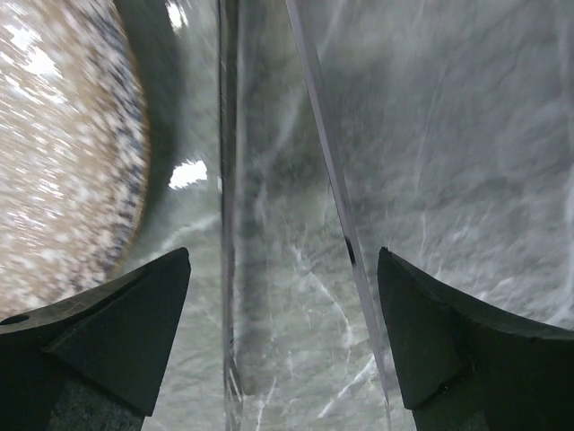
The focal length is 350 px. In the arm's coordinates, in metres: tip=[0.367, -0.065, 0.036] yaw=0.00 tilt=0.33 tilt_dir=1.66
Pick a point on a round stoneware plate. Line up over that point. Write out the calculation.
Round stoneware plate: pixel (74, 148)
Spot straight below the gripper: (284, 223)
Offset right in the image ≈ -0.085 m
Offset up in the image ≈ 0.042 m
Image right, in the arm's axes = (cos(yaw), sin(yaw)) = (cos(0.00), sin(0.00)) = (1.000, 0.000)
Image up, in the arm's axes = (-sin(yaw), cos(yaw)) = (0.000, 1.000)
Move = offset right * image right + offset up * image up = -0.085 * (1.000, 0.000) + 0.042 * (0.000, 1.000) = (-0.085, 0.042) m
New position = tip + move = (0.367, -0.065) + (-0.085, 0.042) = (0.282, -0.023) m
Distance to move = sqrt((-0.085)^2 + 0.042^2) = 0.095 m
Already lined up (within 0.02 m)? 0.095 >= 0.02, so no
